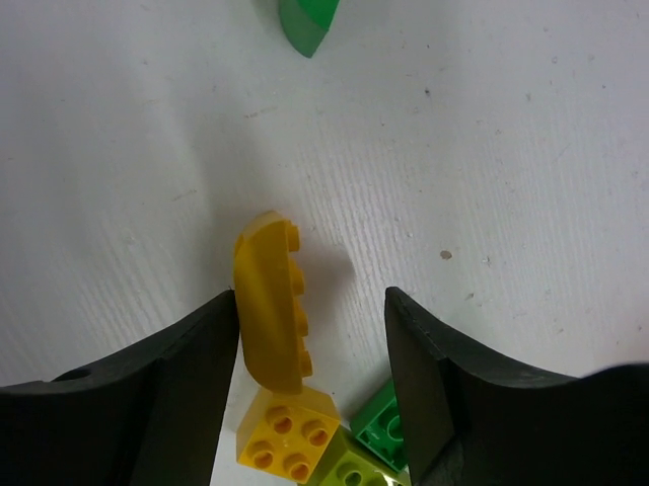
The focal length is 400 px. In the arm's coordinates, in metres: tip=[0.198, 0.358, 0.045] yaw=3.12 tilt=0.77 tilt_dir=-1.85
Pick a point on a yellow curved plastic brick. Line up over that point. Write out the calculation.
Yellow curved plastic brick: at (273, 316)
Where the gripper would land: (303, 286)
Gap right in the image ≈ -0.016 m
Gap up in the image ≈ -0.001 m
Image right, in the arm's axes = (cos(yaw), sin(yaw)) = (cos(3.12), sin(3.12)) = (-1.000, 0.022)
Image up, in the arm's axes = (-sin(yaw), cos(yaw)) = (-0.022, -1.000)
Move = gap right · image right + gap up · image up = -0.016 · (-1.000, 0.022) + (-0.001) · (-0.022, -1.000) = (0.016, 0.001) m
Goal = tip + move = (0.198, 0.358) + (0.016, 0.001) = (0.214, 0.359) m
Length of the move = √(0.016² + 0.001²) = 0.016 m
Lined up already (within 0.02 m)? 0.016 < 0.02, so yes
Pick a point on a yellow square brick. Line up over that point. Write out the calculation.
Yellow square brick: at (287, 430)
Where the gripper would land: (303, 286)
Gap right in the image ≈ -0.011 m
Gap up in the image ≈ -0.052 m
Image right, in the arm's axes = (cos(yaw), sin(yaw)) = (cos(3.12), sin(3.12)) = (-1.000, 0.022)
Image up, in the arm's axes = (-sin(yaw), cos(yaw)) = (-0.022, -1.000)
Move = gap right · image right + gap up · image up = -0.011 · (-1.000, 0.022) + (-0.052) · (-0.022, -1.000) = (0.012, 0.052) m
Goal = tip + move = (0.198, 0.358) + (0.012, 0.052) = (0.210, 0.410) m
Length of the move = √(0.012² + 0.052²) = 0.053 m
Lined up already (within 0.02 m)? 0.053 ≥ 0.02, so no
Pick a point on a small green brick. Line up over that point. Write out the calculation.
Small green brick: at (383, 425)
Where the gripper would land: (303, 286)
Gap right in the image ≈ 0.032 m
Gap up in the image ≈ -0.063 m
Image right, in the arm's axes = (cos(yaw), sin(yaw)) = (cos(3.12), sin(3.12)) = (-1.000, 0.022)
Image up, in the arm's axes = (-sin(yaw), cos(yaw)) = (-0.022, -1.000)
Move = gap right · image right + gap up · image up = 0.032 · (-1.000, 0.022) + (-0.063) · (-0.022, -1.000) = (-0.031, 0.064) m
Goal = tip + move = (0.198, 0.358) + (-0.031, 0.064) = (0.167, 0.422) m
Length of the move = √((-0.031)² + 0.064²) = 0.071 m
Lined up already (within 0.02 m)? 0.071 ≥ 0.02, so no
